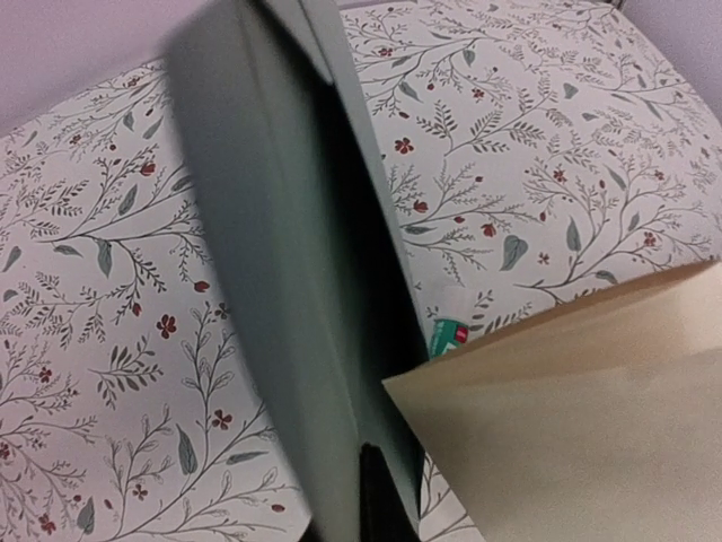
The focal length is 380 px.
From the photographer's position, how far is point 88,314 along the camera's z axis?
256 mm

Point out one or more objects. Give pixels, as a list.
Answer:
- letter (575, 417)
- envelope (282, 282)

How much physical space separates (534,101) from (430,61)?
114 millimetres

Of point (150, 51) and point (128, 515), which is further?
point (150, 51)

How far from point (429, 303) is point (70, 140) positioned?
1.325 ft

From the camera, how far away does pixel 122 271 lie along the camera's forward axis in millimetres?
270

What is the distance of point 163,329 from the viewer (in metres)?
0.25

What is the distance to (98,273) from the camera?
0.27 metres

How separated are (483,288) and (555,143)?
0.562 ft

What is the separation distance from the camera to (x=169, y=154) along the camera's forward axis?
31.1cm

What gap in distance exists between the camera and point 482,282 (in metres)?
0.27

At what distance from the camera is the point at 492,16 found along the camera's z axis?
15.70 inches

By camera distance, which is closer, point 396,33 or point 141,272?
point 141,272

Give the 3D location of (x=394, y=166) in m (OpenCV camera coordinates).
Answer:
(0.030, -0.081, 0.305)

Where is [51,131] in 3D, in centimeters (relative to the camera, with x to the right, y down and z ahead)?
(-36.0, -15.8, 33.3)

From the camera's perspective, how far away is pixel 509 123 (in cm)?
32.5

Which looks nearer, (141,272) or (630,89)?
(141,272)

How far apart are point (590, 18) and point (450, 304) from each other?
51.2cm
